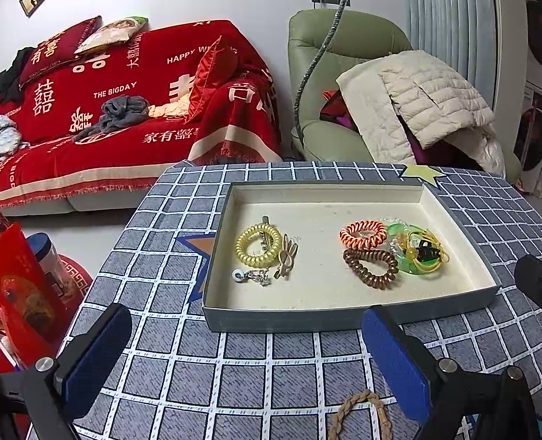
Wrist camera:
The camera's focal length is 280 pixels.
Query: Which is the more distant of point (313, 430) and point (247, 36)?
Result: Point (247, 36)
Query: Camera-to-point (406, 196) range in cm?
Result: 38 cm
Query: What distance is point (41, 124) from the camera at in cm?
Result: 132 cm
